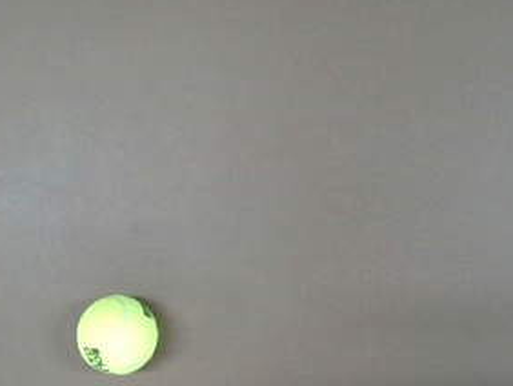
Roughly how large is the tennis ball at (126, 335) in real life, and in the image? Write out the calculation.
Actual size ≈ 6.7 cm
Edge pixels: (77, 335), (157, 335)
Size in pixels = 157 - 77 = 80 px
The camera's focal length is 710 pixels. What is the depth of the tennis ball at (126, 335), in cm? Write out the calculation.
Distance from the camera = focal length * actual size / size in pixels = 710 * 6.7 / 80 = 59.5 cm
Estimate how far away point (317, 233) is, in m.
0.628
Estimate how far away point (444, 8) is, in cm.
61.0
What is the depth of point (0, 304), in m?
0.646
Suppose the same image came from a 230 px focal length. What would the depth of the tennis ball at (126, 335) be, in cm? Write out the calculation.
Distance from the camera = focal length * actual size / size in pixels = 230 * 6.7 / 80 = 19.3 cm
